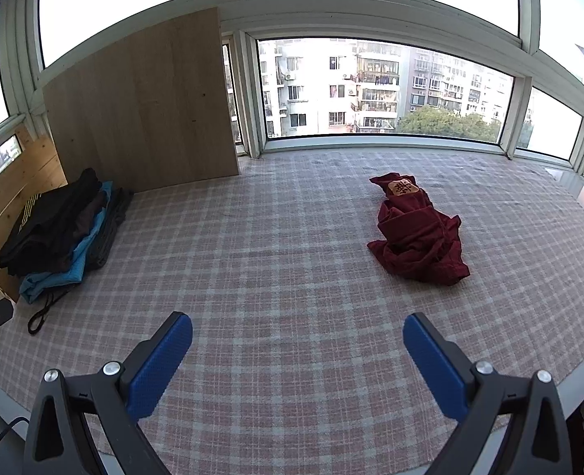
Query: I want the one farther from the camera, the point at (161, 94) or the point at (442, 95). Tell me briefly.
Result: That would be the point at (442, 95).
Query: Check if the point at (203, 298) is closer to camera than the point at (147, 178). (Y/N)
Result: Y
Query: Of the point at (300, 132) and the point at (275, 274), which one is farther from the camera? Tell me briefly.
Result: Probably the point at (300, 132).
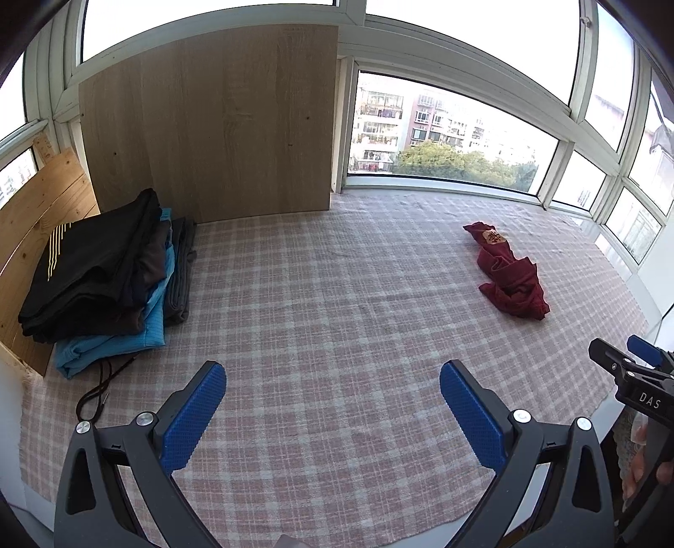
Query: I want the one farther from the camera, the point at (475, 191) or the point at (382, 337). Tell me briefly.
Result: That would be the point at (475, 191).
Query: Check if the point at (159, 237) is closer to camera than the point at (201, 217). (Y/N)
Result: Y
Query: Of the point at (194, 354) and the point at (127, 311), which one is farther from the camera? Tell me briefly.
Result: Probably the point at (194, 354).
